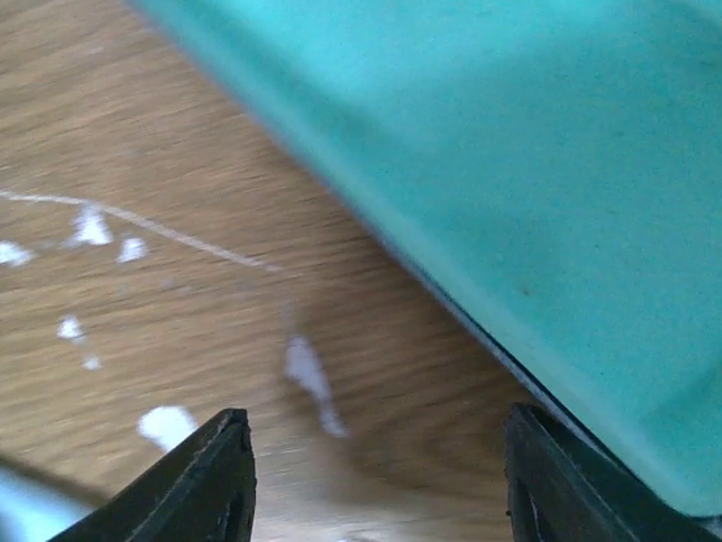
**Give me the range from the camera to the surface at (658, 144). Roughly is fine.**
Looks like 9 centimetres.

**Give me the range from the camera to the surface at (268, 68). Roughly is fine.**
Looks like 11 centimetres.

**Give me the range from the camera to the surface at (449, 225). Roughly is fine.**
Looks like 10 centimetres.

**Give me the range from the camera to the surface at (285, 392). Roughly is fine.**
Looks like 11 centimetres.

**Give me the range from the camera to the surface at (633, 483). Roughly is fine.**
Looks like 6 centimetres.

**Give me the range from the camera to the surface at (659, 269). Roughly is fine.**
Looks like 9 centimetres.

